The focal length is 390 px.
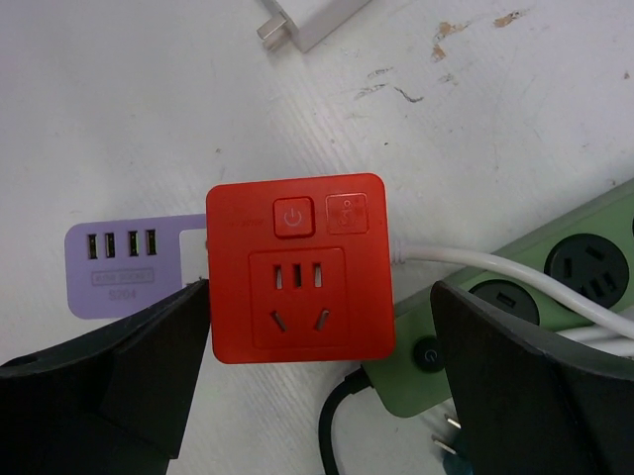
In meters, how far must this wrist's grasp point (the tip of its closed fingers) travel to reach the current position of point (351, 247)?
0.033

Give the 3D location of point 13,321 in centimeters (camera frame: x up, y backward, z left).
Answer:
(-4.6, -22.9, 18.5)

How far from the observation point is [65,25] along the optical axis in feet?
0.743

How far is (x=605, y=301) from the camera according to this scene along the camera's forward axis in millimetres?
177

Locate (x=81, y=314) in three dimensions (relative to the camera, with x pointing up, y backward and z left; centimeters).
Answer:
(-3.5, -19.4, 12.2)

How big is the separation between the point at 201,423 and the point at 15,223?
0.530 ft

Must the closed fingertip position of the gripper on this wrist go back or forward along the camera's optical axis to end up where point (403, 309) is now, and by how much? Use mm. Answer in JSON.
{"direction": "forward", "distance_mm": 45}

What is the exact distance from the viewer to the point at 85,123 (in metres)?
0.225

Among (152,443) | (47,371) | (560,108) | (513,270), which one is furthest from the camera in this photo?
(560,108)

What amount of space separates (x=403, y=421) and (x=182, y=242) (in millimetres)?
150

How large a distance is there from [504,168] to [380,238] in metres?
0.124

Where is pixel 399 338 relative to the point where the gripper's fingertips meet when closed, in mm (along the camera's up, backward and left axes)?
(-27, -35, -37)

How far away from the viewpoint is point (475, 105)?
0.210 m

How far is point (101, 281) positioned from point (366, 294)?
143 mm

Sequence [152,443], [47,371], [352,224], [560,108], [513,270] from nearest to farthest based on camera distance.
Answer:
[47,371] < [152,443] < [352,224] < [513,270] < [560,108]

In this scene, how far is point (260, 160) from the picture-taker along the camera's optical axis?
218 mm

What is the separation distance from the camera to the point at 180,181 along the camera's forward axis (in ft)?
0.726

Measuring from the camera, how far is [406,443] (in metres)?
0.212

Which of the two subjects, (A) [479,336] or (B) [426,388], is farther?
(B) [426,388]

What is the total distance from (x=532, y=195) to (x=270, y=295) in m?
0.159

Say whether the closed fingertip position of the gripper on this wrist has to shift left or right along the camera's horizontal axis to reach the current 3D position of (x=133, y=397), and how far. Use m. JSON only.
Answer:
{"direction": "left", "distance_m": 0.044}

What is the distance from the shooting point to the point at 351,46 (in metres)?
0.215

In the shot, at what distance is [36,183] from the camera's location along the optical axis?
0.747 ft

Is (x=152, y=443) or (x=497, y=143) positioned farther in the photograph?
(x=497, y=143)

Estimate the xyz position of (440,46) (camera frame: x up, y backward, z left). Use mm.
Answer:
(108, -211, -63)

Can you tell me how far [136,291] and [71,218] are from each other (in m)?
0.076

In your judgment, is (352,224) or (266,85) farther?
(266,85)
